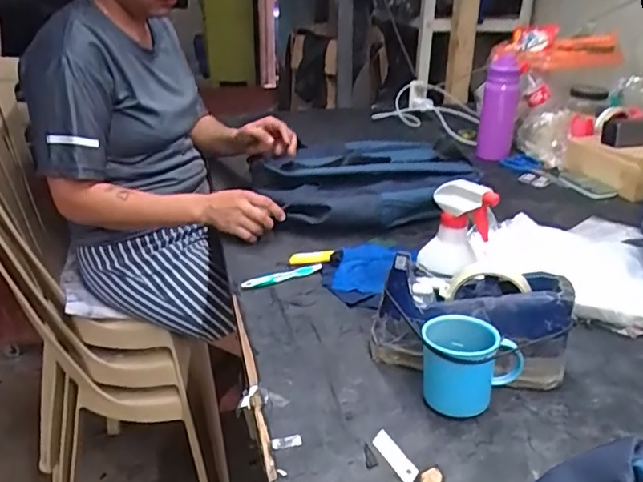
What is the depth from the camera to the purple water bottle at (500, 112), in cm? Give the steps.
Edge pixels: (507, 52), (491, 160)
Physical span parallel to the image plane ≈ 24.8 cm
Span in pixels = √((507 - 491)² + (160 - 52)²) = 109 px
Focal length ≈ 550 px
Distance from the camera = focal length × physical span / span in pixels = 550 × 24.8 / 109 = 125.1 cm
